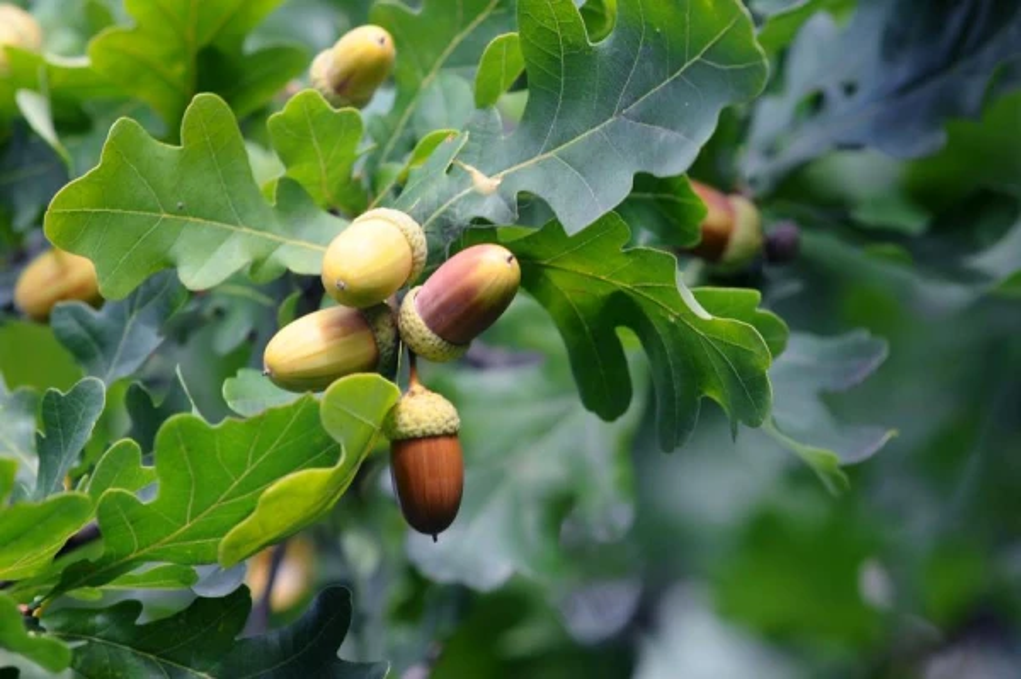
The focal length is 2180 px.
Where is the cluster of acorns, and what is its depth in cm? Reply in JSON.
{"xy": [383, 334], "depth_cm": 44.4}
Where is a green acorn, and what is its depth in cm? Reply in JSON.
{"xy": [332, 348], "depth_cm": 43.5}
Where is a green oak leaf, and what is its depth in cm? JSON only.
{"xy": [657, 322], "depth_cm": 45.3}
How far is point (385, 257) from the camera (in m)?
0.432
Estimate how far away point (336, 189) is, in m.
0.475
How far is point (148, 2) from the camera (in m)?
0.516
